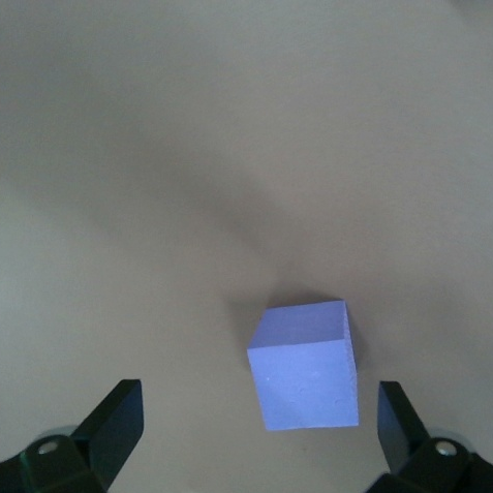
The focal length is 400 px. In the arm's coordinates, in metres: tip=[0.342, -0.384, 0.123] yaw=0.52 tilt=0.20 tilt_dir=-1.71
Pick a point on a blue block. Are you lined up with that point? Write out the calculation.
Blue block: at (299, 350)
Spot straight below the gripper: (294, 293)
Gap right in the picture: about 0.010 m
Gap up in the picture: about -0.011 m
Picture right, in the arm's axes = (cos(yaw), sin(yaw)) = (cos(0.52), sin(0.52)) = (0.868, 0.497)
Picture up, in the arm's axes = (-sin(yaw), cos(yaw)) = (-0.497, 0.868)
Move = gap right * picture right + gap up * picture up = 0.010 * (0.868, 0.497) + (-0.011) * (-0.497, 0.868) = (0.014, -0.005) m
Target = tip + move = (0.342, -0.384) + (0.014, -0.005) = (0.356, -0.389) m
Length of the move = sqrt(0.014^2 + (-0.005)^2) = 0.015 m
Lined up (within 0.02 m)? 0.015 < 0.02, so yes
